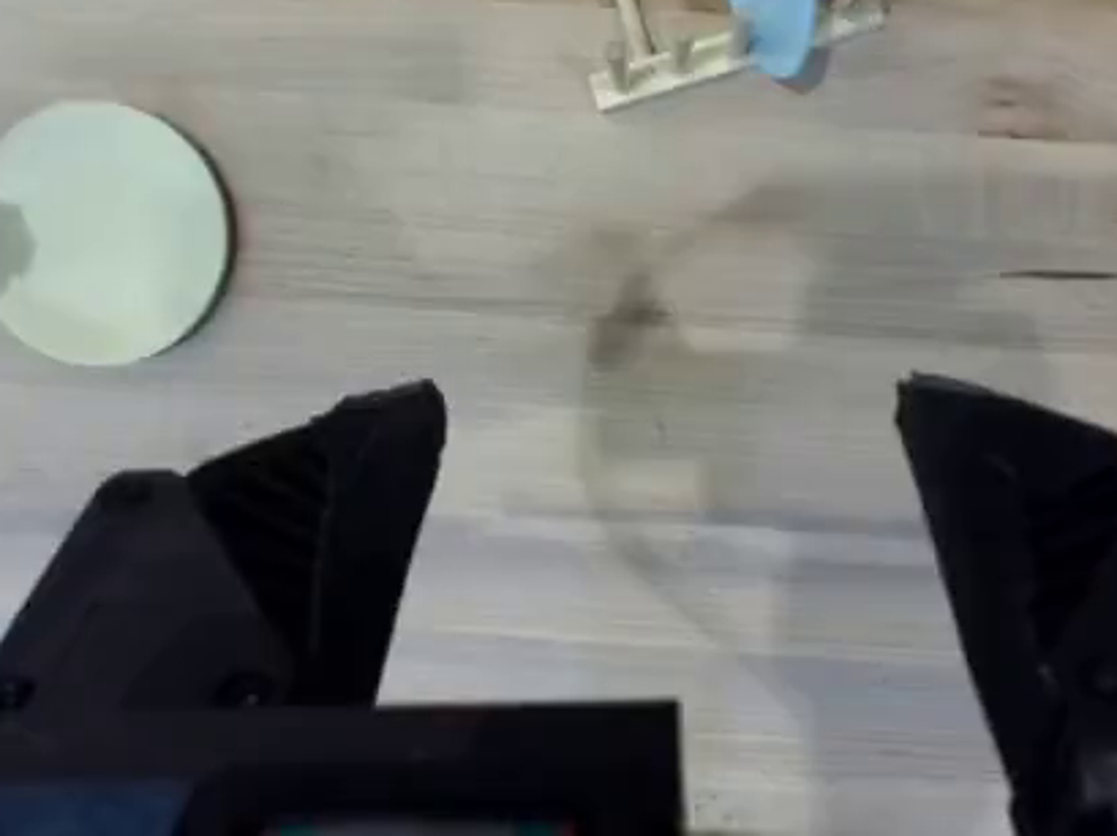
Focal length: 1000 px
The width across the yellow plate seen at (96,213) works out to 12 centimetres.
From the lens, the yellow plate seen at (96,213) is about 44 centimetres away.
